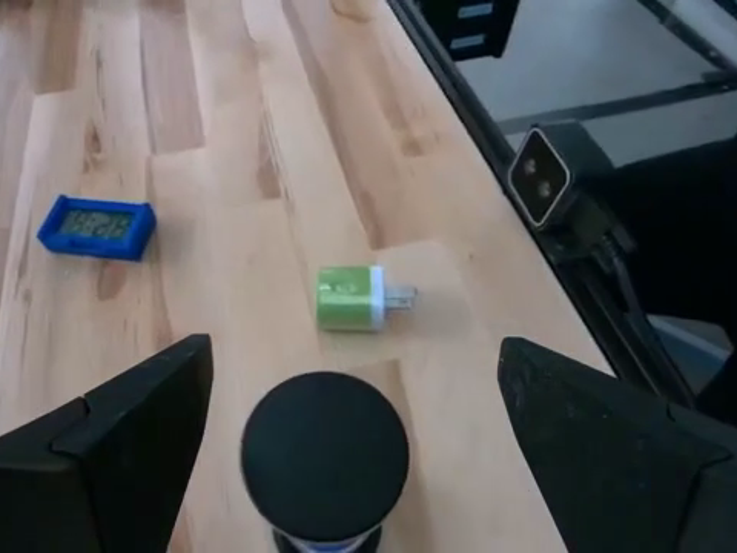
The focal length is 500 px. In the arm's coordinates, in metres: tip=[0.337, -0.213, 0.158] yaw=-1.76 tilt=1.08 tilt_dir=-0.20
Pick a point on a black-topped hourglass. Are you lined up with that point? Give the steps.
Black-topped hourglass: at (326, 452)
Going straight down, the gripper lands at: (346, 436)
Gap right in the picture ~ -0.005 m
Gap up in the picture ~ -0.004 m
Picture right, in the arm's axes = (cos(yaw), sin(yaw)) = (cos(-1.76), sin(-1.76)) = (-0.188, -0.982)
Picture up, in the arm's axes = (-sin(yaw), cos(yaw)) = (0.982, -0.188)
Move = gap right * picture right + gap up * picture up = -0.005 * (-0.188, -0.982) + (-0.004) * (0.982, -0.188) = (-0.003, 0.006) m
New position = tip + move = (0.337, -0.213) + (-0.003, 0.006) = (0.334, -0.207) m
Length of the move = sqrt((-0.003)**2 + 0.006**2) = 0.007 m
Lined up (within 0.02 m)? 0.007 < 0.02, so yes
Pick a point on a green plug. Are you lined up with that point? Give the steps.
Green plug: at (352, 297)
Going straight down, the gripper lands at: (346, 436)
Gap right in the picture ~ 0.012 m
Gap up in the picture ~ 0.099 m
Picture right, in the arm's axes = (cos(yaw), sin(yaw)) = (cos(-1.76), sin(-1.76)) = (-0.188, -0.982)
Picture up, in the arm's axes = (-sin(yaw), cos(yaw)) = (0.982, -0.188)
Move = gap right * picture right + gap up * picture up = 0.012 * (-0.188, -0.982) + 0.099 * (0.982, -0.188) = (0.095, -0.030) m
New position = tip + move = (0.337, -0.213) + (0.095, -0.030) = (0.432, -0.243) m
Length of the move = sqrt(0.095**2 + (-0.030)**2) = 0.100 m
Lined up (within 0.02 m)? 0.100 >= 0.02, so no
